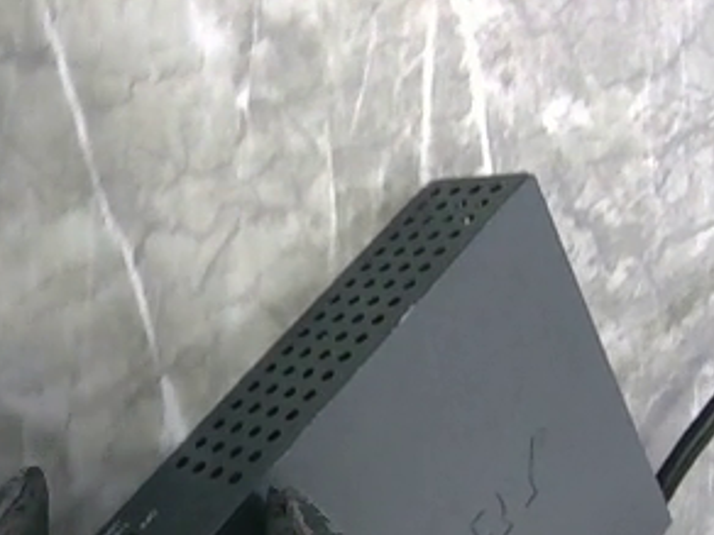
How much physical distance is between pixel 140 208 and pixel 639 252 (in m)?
0.156

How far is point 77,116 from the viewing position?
0.153 meters

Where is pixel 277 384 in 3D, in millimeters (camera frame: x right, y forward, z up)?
(-14, 171, -21)

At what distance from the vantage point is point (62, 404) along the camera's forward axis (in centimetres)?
15.0

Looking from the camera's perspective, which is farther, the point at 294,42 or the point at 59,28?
the point at 294,42

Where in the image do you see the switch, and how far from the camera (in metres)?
[463,421], 0.188 metres

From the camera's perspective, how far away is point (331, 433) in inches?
6.47

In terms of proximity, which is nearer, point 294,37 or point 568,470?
point 294,37

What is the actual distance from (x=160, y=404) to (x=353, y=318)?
40mm

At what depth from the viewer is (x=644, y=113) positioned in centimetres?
27.2

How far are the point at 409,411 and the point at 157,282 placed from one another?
0.170 ft

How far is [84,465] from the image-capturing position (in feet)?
0.502

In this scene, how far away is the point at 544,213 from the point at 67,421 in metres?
0.105

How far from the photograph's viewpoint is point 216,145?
173 mm

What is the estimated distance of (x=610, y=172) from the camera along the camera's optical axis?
0.261 m

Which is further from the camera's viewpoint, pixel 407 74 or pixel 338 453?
pixel 407 74

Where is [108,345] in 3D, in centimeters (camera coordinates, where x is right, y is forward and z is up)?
(-4.1, 15.7, -1.3)

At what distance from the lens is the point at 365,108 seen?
199 millimetres
